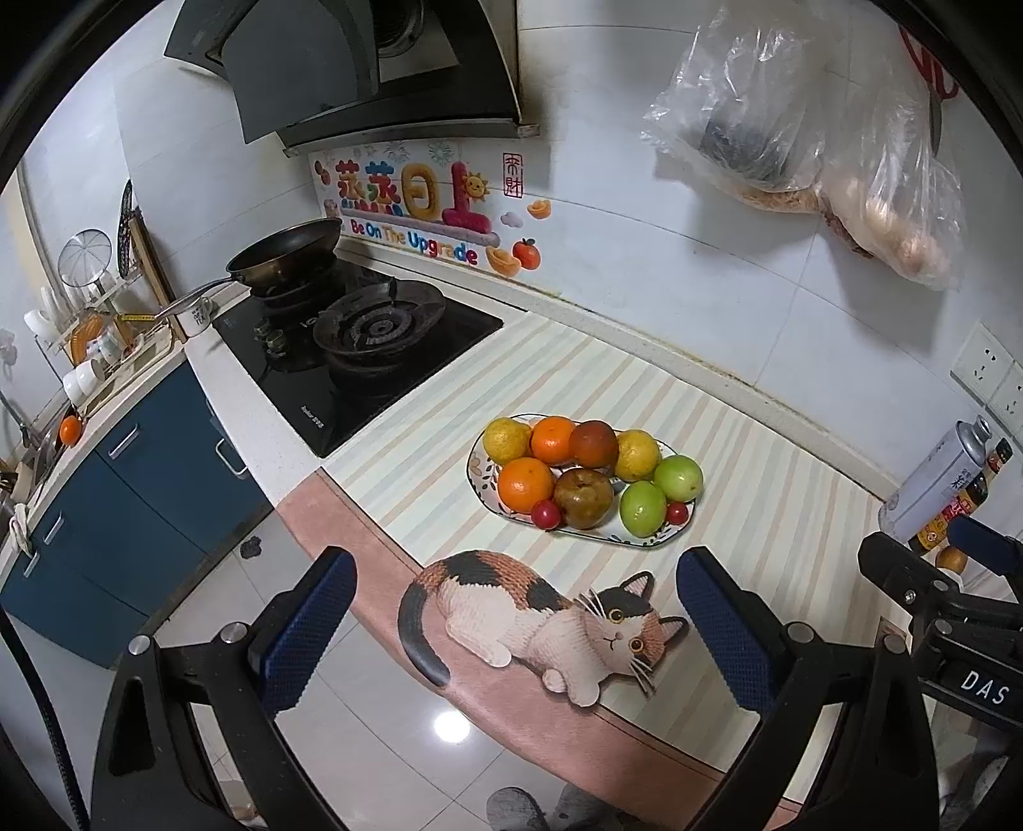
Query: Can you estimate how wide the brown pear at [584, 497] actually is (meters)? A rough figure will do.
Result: 0.06 meters
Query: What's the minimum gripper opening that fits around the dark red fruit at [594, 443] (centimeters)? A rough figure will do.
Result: 6 centimeters
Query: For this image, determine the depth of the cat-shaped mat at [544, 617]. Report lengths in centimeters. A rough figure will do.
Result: 38 centimeters
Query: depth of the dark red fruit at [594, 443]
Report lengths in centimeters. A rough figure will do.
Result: 42 centimeters
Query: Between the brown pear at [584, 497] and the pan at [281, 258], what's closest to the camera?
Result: the brown pear
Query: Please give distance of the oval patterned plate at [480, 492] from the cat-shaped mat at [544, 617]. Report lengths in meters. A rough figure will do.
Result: 0.16 meters
